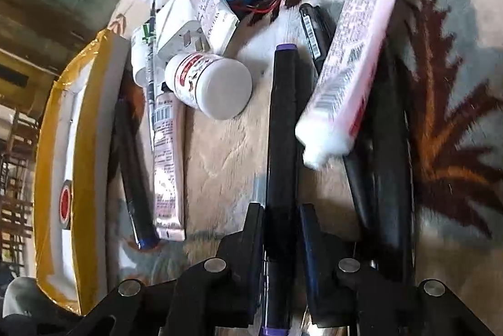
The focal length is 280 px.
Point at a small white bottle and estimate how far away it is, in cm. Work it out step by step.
Location: (211, 83)
Edge pixels: (194, 107), (222, 56)
Apparent size = √((222 - 194)² + (107 - 56)²) = 58 px
True size ≈ 3.1 cm
Distance = focal length × true size / apparent size = 280 × 3.1 / 58 = 15.0 cm
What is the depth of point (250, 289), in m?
0.071
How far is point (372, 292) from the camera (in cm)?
6.6
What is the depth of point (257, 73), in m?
0.161
